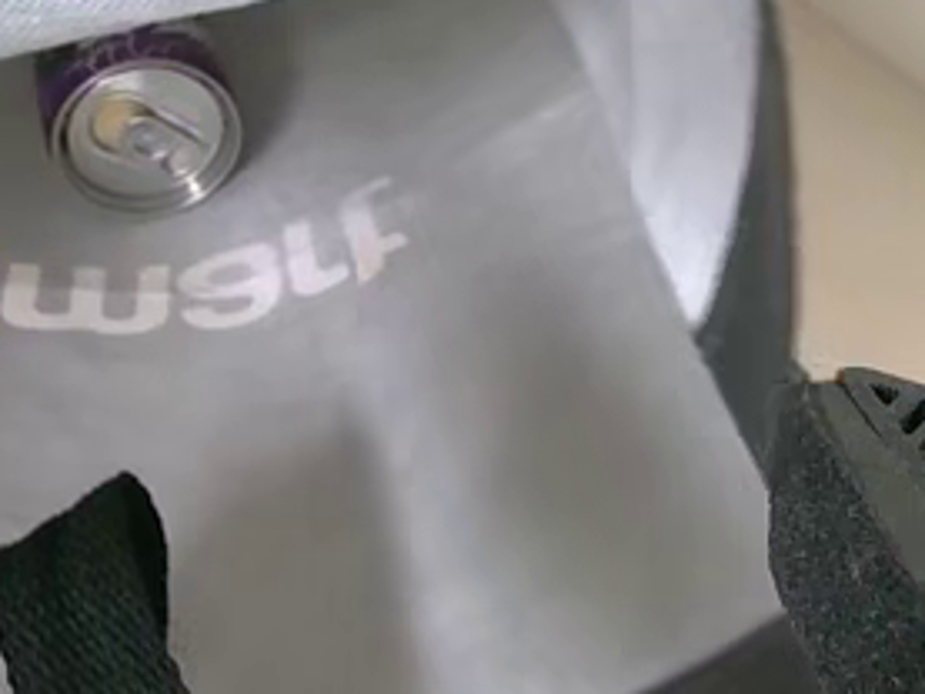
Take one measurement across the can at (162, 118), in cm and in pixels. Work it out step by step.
True size ≈ 5.5 cm
Edge pixels: (49, 145), (234, 102)
Size in the image = √((234 − 49)² + (145 − 102)²) = 190 px
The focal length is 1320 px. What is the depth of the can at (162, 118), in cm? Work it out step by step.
Depth = focal length × true size ÷ size in the image = 1320 × 5.5 ÷ 190 = 38.2 cm
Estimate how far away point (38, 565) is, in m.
0.215
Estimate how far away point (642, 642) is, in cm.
22.3
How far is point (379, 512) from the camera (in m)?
0.283
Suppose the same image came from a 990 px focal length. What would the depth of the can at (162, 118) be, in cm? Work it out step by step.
Depth = focal length × true size ÷ size in the image = 990 × 5.5 ÷ 190 = 28.7 cm
